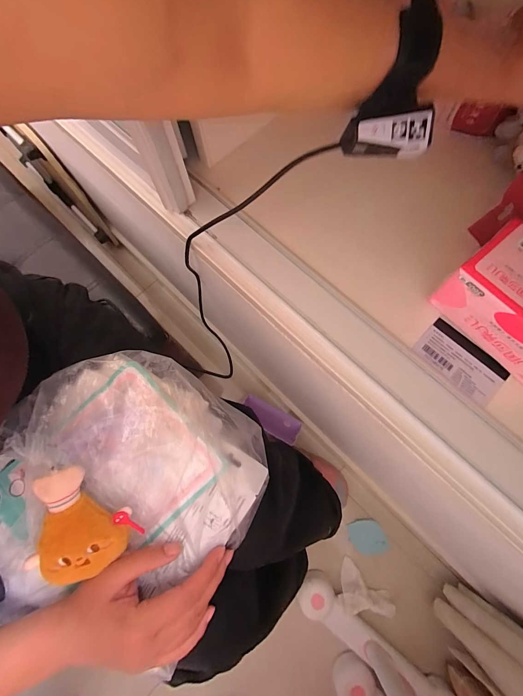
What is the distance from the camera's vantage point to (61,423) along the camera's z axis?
301 mm

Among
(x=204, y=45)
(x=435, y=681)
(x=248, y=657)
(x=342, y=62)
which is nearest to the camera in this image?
(x=204, y=45)

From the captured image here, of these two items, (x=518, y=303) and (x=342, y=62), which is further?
(x=518, y=303)

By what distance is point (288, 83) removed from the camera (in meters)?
0.204

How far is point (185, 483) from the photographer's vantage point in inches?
12.12

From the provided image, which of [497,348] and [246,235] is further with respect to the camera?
[246,235]

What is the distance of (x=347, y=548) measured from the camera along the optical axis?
768 mm

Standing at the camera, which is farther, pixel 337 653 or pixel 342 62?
pixel 337 653

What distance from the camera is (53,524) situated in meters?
0.250

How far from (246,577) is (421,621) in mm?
578

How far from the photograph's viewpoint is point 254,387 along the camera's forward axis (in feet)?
2.694

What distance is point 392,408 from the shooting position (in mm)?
286

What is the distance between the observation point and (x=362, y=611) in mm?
688

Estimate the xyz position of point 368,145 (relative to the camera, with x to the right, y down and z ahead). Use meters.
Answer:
(0.091, -0.172, 0.247)

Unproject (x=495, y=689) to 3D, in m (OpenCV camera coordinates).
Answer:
(0.411, 0.600, 0.519)

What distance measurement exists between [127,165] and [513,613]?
0.959 meters

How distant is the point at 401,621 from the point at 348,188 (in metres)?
0.911

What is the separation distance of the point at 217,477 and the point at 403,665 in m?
0.710

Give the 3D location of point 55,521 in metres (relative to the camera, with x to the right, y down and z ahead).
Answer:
(-0.171, 0.144, 0.250)

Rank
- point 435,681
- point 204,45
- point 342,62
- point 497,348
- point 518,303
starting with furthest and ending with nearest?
point 435,681 > point 497,348 > point 518,303 > point 342,62 > point 204,45

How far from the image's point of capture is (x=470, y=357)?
11.79 inches

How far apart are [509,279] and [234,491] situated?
325 millimetres

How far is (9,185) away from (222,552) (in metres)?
0.798
